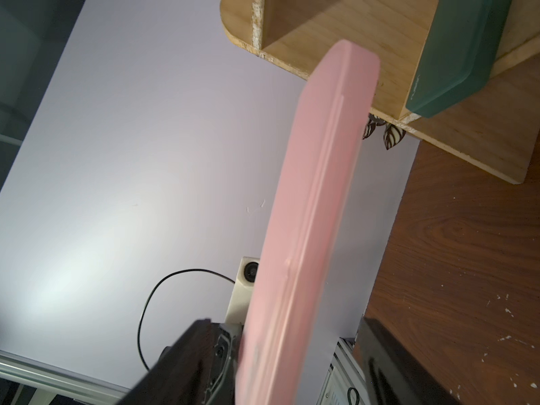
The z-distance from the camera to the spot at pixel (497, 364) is 10.9 inches.
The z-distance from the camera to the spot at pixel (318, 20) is 11.5 inches.
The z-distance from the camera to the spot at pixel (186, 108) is 23.5 inches.
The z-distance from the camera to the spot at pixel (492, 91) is 12.4 inches.
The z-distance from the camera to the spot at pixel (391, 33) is 11.8 inches.
